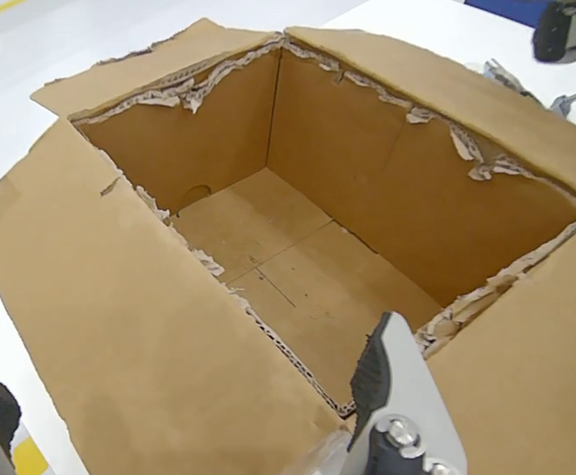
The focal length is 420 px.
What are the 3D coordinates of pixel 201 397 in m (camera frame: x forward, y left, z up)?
(0.209, 0.043, -0.084)

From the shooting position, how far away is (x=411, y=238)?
433 millimetres

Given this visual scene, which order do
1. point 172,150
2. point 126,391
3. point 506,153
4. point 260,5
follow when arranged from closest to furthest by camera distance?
point 126,391
point 506,153
point 172,150
point 260,5

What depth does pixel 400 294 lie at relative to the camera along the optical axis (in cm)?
44.0

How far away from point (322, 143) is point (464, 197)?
146 mm

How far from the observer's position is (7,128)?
1.51m

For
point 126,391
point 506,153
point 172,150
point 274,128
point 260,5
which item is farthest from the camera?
point 260,5

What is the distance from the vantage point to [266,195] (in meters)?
0.51

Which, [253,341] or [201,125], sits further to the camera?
[201,125]

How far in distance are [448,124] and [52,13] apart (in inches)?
101.26

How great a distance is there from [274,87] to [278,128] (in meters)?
0.04

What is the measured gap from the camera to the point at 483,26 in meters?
0.85

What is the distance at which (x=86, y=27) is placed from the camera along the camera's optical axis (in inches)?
82.11

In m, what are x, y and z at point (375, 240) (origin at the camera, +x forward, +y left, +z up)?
(0.466, -0.086, -0.005)

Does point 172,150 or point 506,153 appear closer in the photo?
point 506,153

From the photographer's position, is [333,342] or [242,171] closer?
[333,342]

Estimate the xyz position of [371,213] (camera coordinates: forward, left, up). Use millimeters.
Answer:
(454, -79, 22)

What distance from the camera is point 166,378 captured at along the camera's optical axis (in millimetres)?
215

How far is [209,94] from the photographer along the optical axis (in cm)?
41.7

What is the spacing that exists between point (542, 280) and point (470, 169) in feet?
0.42

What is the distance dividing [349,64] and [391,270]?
196mm

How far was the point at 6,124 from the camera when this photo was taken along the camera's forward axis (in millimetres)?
1528
